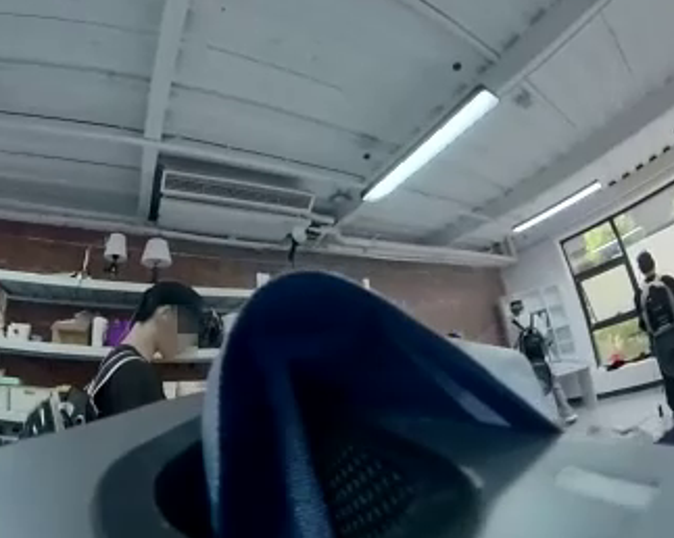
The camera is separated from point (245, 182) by 2.28 m.
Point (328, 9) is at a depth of 1.31 m.
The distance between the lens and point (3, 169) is 1.64 m.
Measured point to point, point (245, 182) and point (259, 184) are 0.12 m apart.
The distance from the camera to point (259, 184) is 2.36 m.
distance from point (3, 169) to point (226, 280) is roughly 2.27 m
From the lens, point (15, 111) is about 1.24 m away.
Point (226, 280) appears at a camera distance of 2.86 m.
